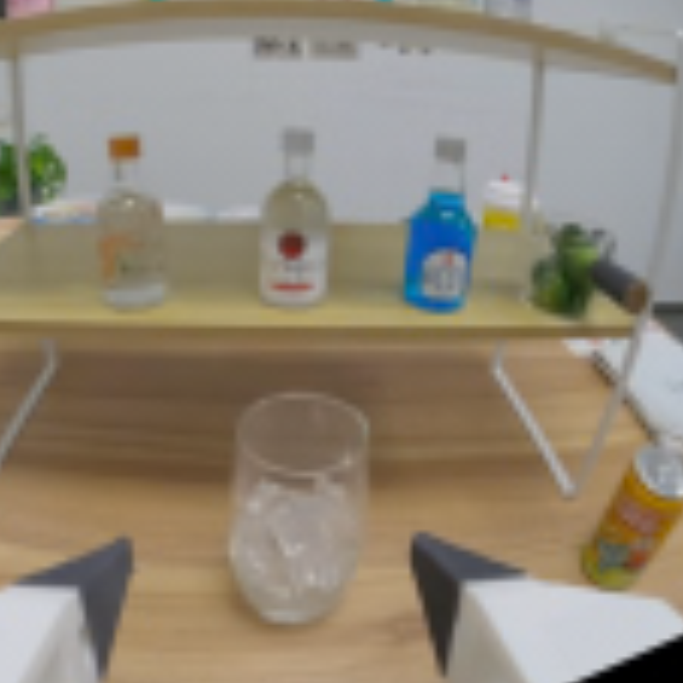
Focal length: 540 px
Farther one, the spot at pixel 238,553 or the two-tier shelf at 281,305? Between the spot at pixel 238,553 and the two-tier shelf at 281,305, the object deeper in the scene is the two-tier shelf at 281,305.
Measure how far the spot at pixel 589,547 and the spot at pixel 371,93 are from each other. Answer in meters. Straight-line distance, the spot at pixel 589,547 to the spot at pixel 371,93: 1.927 meters.
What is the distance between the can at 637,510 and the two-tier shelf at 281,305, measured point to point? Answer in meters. The vector from the can at 637,510 to the two-tier shelf at 281,305 has a length of 0.256 meters.
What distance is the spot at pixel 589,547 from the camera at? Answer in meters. Seen from the camera, the spot at pixel 589,547 lies at a depth of 0.327 meters.
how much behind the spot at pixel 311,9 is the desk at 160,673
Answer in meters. Taking the spot at pixel 311,9 as the reference, the desk at 160,673 is farther away by 0.035 meters.
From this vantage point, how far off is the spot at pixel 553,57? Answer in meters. Along the camera's viewing axis, the spot at pixel 553,57 is 0.291 meters out.
